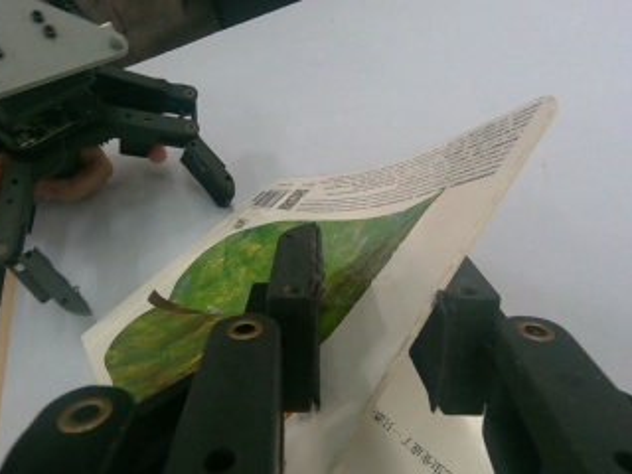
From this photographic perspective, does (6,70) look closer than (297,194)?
Yes

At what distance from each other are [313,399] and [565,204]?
0.190 meters

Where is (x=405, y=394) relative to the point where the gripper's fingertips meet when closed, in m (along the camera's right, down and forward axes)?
(0.023, 0.054, 0.052)

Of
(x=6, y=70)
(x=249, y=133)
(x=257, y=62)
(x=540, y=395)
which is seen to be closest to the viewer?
(x=540, y=395)

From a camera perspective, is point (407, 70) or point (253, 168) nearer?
point (253, 168)

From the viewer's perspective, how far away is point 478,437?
14.8 centimetres

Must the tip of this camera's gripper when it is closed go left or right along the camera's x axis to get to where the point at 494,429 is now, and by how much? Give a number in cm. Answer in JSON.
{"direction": "right", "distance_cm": 1.9}

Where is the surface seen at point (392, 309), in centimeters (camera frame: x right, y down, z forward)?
(1.6, 1.5, 8.7)

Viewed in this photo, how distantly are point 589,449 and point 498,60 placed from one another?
322 mm

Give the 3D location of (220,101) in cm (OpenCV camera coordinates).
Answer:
(-7.8, -11.1, 35.2)

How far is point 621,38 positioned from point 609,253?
0.658 feet

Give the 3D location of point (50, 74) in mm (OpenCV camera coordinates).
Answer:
(-114, -70, 185)

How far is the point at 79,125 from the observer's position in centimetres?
22.2

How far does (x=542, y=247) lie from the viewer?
7.88 inches

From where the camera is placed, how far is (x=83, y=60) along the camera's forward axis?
0.191 m

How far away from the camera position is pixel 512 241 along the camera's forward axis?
8.10 inches

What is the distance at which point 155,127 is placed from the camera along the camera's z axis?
238 millimetres

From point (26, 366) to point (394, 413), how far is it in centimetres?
18.5

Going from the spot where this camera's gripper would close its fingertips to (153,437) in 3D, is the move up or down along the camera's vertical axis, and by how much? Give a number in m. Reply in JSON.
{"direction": "down", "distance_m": 0.023}

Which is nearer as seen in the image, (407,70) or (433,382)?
(433,382)

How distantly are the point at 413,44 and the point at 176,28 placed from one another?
75.9 centimetres

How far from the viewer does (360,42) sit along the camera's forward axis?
37.1 cm

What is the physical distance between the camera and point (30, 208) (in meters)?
0.206

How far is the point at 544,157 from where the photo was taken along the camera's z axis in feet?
0.781

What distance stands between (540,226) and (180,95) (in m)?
0.209

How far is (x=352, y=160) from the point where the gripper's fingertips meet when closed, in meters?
0.167

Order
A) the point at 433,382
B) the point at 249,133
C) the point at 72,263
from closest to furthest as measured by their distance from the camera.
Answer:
the point at 433,382 < the point at 72,263 < the point at 249,133
